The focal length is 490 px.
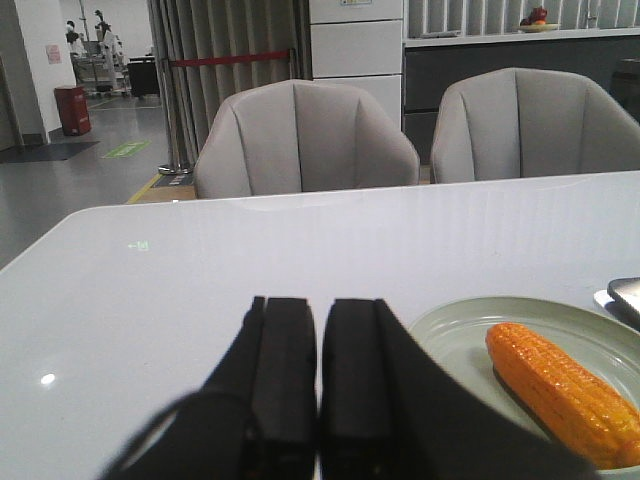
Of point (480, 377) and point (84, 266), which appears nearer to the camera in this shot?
point (480, 377)

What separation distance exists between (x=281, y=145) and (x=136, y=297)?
652 millimetres

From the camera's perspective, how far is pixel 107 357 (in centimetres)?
45.8

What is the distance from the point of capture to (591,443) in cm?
28.8

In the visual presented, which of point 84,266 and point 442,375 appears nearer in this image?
point 442,375

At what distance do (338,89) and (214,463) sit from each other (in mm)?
1150

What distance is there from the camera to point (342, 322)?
0.101 metres

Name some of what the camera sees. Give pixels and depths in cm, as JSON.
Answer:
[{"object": "plate", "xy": [450, 331], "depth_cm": 43.5}, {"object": "corn", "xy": [560, 391], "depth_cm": 31.4}]

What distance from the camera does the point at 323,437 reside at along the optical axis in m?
0.076

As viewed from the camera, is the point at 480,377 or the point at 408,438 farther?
the point at 480,377

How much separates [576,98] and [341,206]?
27.34 inches

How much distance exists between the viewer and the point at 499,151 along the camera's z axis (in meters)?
1.177

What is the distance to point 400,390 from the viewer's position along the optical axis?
0.247 feet

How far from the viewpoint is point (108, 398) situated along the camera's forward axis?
1.325ft

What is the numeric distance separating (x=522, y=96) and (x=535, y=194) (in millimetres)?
466

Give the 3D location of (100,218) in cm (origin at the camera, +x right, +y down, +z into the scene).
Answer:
(-37.1, 0.1, 83.1)

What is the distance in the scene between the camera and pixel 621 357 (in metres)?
0.389

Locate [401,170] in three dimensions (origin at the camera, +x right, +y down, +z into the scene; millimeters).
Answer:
(178, -104, 1077)
